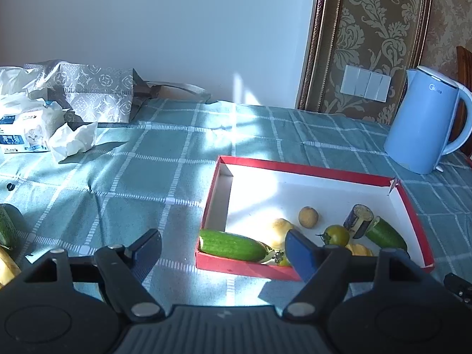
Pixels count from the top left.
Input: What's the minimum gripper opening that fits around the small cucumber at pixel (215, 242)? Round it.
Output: Approximately 3 cm
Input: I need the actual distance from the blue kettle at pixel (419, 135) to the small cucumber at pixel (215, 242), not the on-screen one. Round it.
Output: Approximately 51 cm
